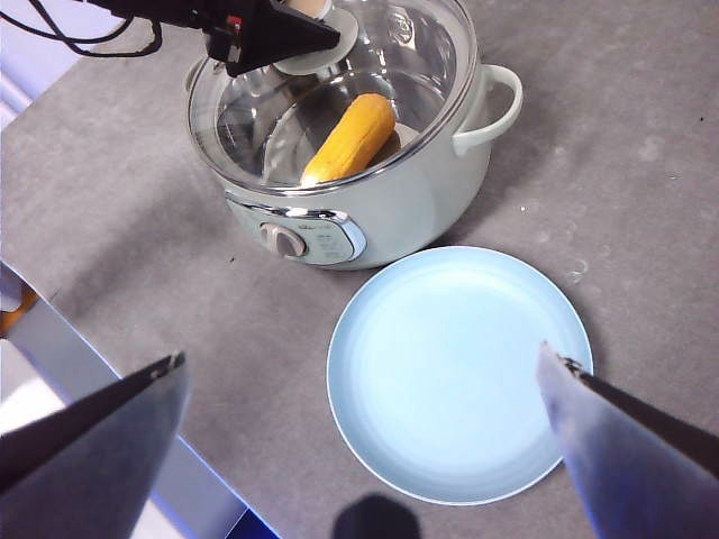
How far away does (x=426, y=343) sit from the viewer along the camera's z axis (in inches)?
16.45

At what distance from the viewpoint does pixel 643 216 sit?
42.6cm

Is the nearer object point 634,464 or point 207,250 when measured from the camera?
point 634,464

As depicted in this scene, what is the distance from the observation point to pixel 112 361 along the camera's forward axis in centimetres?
49.6

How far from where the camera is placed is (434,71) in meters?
0.462

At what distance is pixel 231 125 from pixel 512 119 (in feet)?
0.802

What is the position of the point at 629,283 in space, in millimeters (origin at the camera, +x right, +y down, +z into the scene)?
(207, 12, 403)

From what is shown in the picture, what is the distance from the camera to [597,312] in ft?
1.308

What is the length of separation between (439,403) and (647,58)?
1.296 ft

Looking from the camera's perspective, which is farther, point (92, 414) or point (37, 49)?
point (37, 49)

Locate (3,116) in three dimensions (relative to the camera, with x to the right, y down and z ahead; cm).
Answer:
(-90.6, -37.8, 125.8)

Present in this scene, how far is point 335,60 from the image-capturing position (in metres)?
0.370

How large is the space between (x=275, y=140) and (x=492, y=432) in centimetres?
33.2

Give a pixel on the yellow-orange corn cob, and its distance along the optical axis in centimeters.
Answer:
(349, 138), 43.8 centimeters

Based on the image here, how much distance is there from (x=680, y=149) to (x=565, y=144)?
0.094 metres

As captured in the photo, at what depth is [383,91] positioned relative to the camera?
51.1 centimetres

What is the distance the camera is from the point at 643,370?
0.371m
